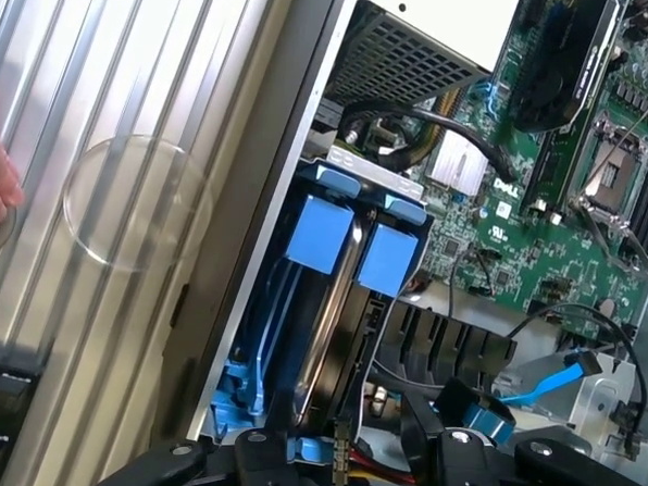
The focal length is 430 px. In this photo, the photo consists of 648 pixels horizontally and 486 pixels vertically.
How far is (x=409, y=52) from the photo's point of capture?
0.582ft

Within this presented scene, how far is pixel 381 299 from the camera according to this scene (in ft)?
0.609

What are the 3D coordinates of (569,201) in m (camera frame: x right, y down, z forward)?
(0.216, -0.036, 0.377)

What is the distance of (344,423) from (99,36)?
281 millimetres

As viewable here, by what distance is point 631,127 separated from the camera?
0.357 m

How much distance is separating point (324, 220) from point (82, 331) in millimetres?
219

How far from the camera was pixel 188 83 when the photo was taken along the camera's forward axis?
0.295 metres

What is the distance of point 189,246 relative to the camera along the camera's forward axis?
0.306 metres

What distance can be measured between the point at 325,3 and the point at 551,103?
212 millimetres

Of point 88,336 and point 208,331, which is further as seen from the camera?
point 88,336

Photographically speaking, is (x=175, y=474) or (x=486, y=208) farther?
(x=486, y=208)

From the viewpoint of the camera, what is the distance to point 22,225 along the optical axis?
0.893 feet

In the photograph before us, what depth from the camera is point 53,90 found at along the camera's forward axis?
0.271 metres

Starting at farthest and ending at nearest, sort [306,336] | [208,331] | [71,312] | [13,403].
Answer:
[71,312], [13,403], [306,336], [208,331]

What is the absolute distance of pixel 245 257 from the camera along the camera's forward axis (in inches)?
5.75

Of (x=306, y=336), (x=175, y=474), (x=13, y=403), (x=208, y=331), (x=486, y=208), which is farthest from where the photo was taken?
(x=486, y=208)

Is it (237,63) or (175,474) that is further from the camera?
(237,63)

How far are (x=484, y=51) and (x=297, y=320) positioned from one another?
0.446 ft

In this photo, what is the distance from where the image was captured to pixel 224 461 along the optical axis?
9.7 cm

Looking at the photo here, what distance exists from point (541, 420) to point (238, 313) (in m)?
0.248

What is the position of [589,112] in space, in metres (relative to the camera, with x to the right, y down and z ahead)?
(0.211, -0.103, 0.339)

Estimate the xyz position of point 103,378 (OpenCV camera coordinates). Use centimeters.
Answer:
(-15.5, 9.6, 29.6)

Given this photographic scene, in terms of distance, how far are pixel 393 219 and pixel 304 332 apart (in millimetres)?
61
